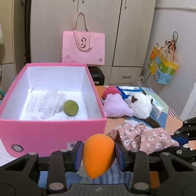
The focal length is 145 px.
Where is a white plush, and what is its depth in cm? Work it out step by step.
Location: (142, 107)
Endpoints: (134, 92), (148, 117)
Size in pixels = √((148 − 134)² + (117 − 92)²) = 29 px
Real size ≈ 8.8 cm
Depth = focal length × real size ÷ size in pixels = 145 × 8.8 ÷ 29 = 44.0 cm
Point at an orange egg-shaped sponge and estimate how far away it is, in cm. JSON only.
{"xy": [98, 155], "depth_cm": 13.7}
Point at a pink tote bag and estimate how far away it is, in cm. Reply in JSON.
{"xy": [83, 47], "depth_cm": 98.1}
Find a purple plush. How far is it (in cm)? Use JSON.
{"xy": [116, 105], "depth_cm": 42.2}
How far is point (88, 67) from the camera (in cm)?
109.1
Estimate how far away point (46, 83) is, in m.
0.476
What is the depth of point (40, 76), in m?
0.458
